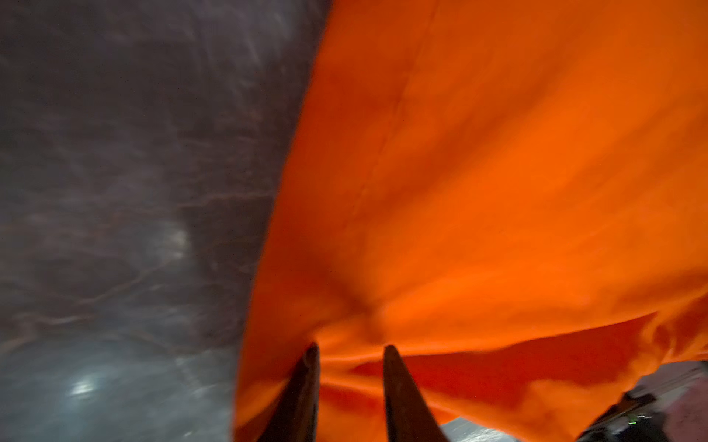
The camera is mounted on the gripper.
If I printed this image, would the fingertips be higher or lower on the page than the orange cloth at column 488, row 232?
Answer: lower
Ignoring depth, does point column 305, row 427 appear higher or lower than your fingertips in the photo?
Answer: lower
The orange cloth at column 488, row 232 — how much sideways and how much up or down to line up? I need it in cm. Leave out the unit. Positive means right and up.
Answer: (+4.7, +4.6)
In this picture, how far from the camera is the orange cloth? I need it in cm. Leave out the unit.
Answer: 8.5
